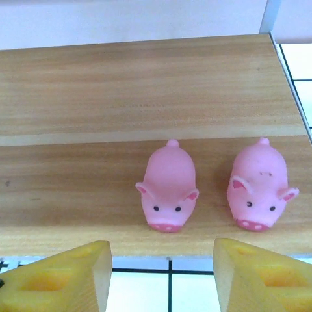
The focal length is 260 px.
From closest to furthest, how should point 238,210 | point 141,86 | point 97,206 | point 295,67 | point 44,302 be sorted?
point 44,302 < point 238,210 < point 97,206 < point 141,86 < point 295,67

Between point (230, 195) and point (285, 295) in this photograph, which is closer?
point (285, 295)

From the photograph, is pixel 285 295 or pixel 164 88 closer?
pixel 285 295

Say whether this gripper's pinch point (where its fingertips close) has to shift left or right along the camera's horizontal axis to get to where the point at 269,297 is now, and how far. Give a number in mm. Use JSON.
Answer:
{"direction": "right", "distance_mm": 23}

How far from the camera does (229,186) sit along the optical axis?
0.144 meters

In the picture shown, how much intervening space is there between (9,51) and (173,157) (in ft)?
0.710

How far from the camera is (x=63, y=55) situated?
0.242m

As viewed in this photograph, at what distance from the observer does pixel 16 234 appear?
0.497ft

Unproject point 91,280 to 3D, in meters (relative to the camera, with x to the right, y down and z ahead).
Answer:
(-0.018, 0.034, 0.070)

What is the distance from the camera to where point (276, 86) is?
0.201m

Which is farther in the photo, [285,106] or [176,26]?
[176,26]

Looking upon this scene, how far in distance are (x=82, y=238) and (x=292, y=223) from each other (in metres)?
0.120

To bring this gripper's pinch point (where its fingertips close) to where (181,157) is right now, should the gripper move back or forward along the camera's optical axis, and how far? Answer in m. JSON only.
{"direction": "forward", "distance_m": 0.050}

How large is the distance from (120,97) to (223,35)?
0.389 ft

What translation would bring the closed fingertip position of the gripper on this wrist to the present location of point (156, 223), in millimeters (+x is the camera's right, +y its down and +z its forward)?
(-1, 0, 43)

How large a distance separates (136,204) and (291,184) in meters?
0.095

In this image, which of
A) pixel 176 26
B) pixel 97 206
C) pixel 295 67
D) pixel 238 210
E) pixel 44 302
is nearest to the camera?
pixel 44 302

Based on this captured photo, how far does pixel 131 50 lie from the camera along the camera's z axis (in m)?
0.238

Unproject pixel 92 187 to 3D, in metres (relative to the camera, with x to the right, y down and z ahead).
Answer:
(-0.041, 0.020, 0.165)

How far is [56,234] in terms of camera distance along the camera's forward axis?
15.0 cm

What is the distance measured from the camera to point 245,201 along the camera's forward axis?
13.0cm

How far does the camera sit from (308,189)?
0.503 feet

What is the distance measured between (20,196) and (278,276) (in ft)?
0.507

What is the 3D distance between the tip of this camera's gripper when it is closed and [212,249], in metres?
0.057

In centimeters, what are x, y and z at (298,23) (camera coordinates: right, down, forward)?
(25.1, -23.4, 45.2)

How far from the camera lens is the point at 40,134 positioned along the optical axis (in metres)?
0.191

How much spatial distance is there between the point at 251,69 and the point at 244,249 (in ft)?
0.580
